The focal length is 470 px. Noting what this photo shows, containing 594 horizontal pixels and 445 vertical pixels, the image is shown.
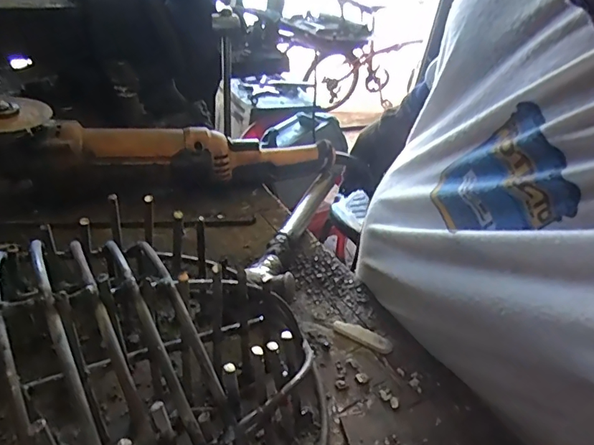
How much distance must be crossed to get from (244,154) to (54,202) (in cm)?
20.2

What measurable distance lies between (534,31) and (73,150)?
401 millimetres

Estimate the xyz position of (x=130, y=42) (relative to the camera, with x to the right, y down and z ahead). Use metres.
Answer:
(-0.263, -0.284, 0.739)

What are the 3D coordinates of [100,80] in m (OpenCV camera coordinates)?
(-0.316, -0.228, 0.753)

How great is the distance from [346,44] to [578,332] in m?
1.597

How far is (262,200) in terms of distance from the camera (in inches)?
20.89

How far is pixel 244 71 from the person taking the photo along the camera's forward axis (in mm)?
1430

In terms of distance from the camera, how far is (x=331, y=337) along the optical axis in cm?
36.6

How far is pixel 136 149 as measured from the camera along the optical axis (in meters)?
0.475

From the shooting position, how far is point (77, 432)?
0.951 ft

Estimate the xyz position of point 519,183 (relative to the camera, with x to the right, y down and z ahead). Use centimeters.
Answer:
(10.1, -1.8, 21.3)

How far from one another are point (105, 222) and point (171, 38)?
456 mm

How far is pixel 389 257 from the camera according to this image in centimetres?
34.8

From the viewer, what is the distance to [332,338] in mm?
366

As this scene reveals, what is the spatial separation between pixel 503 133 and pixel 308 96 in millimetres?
1855

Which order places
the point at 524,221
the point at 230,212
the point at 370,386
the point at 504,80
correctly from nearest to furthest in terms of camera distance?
the point at 524,221, the point at 504,80, the point at 370,386, the point at 230,212

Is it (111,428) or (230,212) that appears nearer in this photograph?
(111,428)

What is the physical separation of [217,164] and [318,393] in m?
0.278

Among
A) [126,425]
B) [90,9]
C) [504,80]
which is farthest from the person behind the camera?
[90,9]

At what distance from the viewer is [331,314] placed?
38.9cm

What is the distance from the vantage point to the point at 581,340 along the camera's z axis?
6.88 inches

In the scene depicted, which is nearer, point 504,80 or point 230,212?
point 504,80

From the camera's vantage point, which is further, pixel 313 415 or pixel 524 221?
pixel 313 415
